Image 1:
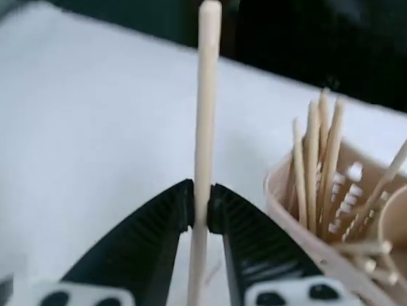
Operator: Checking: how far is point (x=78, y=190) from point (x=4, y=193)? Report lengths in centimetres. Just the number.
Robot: 10.0
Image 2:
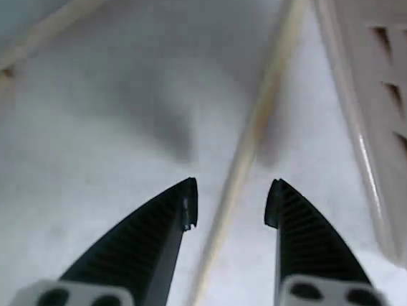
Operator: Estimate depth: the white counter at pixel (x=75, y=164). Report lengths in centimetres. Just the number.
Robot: 13.6
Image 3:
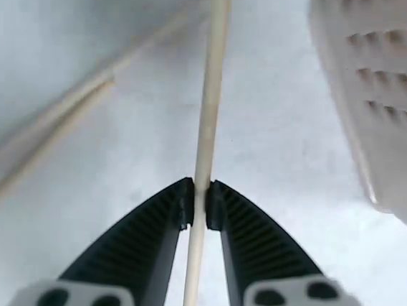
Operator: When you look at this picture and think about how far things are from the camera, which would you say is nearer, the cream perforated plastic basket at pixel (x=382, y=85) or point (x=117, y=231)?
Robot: point (x=117, y=231)
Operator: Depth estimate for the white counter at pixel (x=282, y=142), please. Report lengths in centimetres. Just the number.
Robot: 19.5
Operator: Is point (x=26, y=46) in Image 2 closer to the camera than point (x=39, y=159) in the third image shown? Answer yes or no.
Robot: yes
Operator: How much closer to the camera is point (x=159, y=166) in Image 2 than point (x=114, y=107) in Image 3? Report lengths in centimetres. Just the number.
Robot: 4.8
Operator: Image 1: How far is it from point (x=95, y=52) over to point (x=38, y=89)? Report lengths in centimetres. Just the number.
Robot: 11.2
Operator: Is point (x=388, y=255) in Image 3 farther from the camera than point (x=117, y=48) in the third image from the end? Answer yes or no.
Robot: no
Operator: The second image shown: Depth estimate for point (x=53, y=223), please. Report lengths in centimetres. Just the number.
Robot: 14.7
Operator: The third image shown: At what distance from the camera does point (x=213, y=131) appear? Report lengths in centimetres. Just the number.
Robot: 13.3
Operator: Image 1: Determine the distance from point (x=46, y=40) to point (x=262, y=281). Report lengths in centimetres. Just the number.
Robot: 63.9
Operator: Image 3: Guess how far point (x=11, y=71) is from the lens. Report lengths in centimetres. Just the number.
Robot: 17.6
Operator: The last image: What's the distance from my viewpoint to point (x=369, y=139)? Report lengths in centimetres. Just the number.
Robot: 16.9
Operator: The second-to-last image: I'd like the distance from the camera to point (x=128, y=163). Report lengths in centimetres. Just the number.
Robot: 13.6
